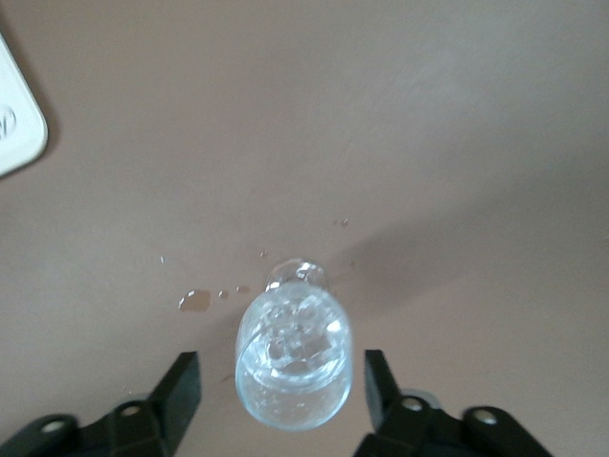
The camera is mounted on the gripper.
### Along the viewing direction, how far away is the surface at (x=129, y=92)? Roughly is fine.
38 centimeters

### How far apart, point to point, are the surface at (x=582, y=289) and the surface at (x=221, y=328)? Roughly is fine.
39 centimeters

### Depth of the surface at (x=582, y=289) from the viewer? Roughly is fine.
40 centimeters

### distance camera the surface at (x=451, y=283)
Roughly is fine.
40 centimeters

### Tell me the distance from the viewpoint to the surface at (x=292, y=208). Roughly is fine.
39 centimeters

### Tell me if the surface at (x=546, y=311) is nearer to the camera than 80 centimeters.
yes

